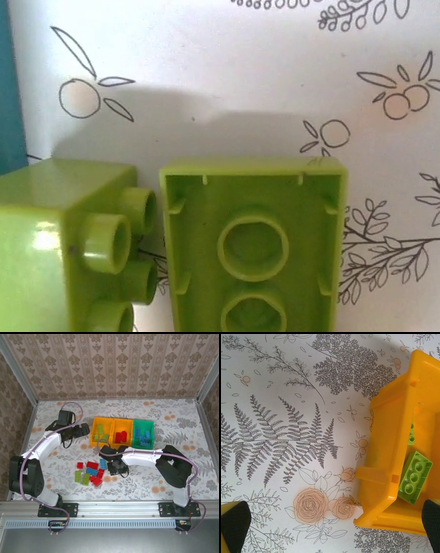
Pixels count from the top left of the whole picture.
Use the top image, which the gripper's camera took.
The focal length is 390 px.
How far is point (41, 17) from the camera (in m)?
0.074
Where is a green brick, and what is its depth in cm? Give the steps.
Pixel: (253, 301)
Opposite edges: (172, 303), (335, 303)
Apparent size = 335 - 172 = 163 px
Actual size ≈ 3.2 cm
Distance from the camera = focal length · actual size / apparent size = 390 · 3.2 / 163 = 7.7 cm
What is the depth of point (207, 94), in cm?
7.7
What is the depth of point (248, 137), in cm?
7.9
